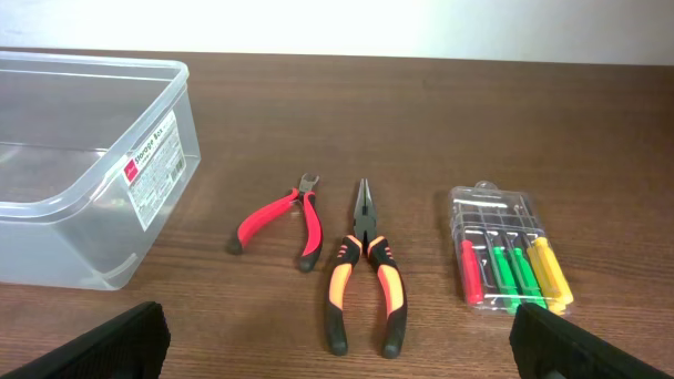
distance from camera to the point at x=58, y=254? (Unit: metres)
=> That's 0.221 metres.
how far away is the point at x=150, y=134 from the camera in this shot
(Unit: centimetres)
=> That's 26.0 centimetres.
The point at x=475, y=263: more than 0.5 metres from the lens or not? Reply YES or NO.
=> NO
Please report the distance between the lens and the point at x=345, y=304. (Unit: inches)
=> It's roughly 10.1 inches from the lens.
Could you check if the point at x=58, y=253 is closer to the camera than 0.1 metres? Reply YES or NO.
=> NO
